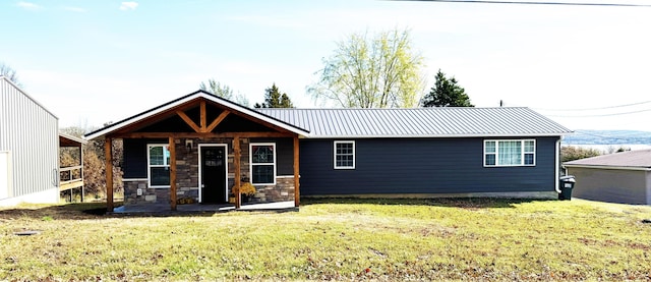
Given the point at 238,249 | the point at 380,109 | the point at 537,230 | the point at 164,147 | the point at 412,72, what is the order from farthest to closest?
the point at 412,72, the point at 380,109, the point at 164,147, the point at 537,230, the point at 238,249

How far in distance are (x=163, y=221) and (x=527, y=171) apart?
12.7 m

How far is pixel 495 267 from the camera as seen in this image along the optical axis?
7414 millimetres

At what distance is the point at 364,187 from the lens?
1631 centimetres

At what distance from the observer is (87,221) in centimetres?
1088

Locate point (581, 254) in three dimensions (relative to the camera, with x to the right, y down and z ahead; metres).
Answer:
(4.65, 2.05, 8.30)

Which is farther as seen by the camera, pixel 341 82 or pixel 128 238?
pixel 341 82

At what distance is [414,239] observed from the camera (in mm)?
8859

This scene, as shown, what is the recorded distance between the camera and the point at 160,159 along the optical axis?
1423 cm

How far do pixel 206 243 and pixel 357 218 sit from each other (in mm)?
4481

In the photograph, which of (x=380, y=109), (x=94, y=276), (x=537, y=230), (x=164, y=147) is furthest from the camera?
(x=380, y=109)

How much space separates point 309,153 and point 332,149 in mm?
803

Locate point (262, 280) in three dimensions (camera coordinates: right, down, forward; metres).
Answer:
(-0.91, 2.03, 6.64)

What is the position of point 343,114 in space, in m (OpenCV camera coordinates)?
(0.73, -1.09, 18.80)

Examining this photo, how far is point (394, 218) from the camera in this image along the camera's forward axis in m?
11.9

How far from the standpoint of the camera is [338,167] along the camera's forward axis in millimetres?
16203

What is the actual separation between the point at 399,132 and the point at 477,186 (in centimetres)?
349

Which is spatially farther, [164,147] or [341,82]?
[341,82]

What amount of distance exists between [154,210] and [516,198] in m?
12.3

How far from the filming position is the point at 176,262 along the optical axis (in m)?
7.27

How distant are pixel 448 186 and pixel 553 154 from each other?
4.18 metres

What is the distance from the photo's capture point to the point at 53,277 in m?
6.59

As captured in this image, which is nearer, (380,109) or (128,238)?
(128,238)
